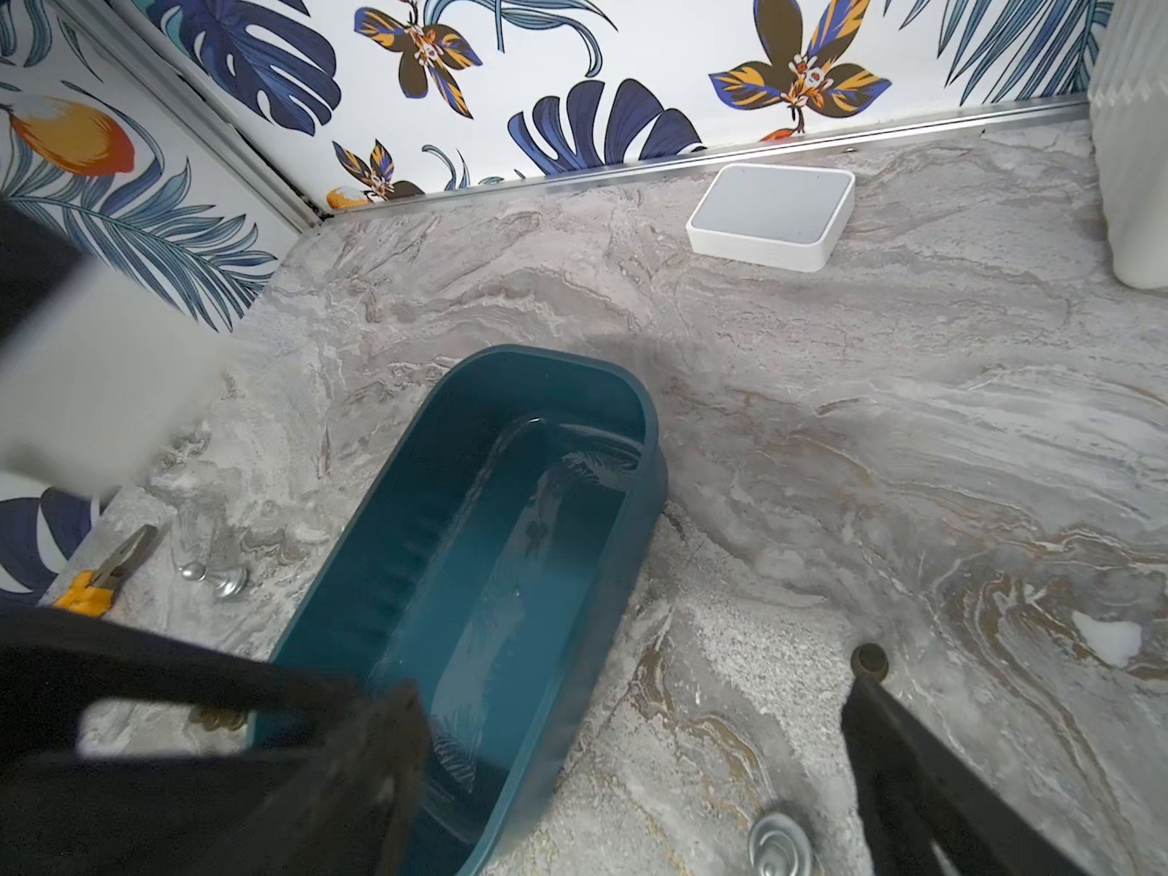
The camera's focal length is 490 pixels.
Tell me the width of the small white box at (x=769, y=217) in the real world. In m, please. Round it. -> around 0.11 m
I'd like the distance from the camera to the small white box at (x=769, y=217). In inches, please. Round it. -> around 14 in
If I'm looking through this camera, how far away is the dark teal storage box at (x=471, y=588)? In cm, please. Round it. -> around 31 cm
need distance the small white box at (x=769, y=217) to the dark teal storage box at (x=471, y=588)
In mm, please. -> around 310 mm
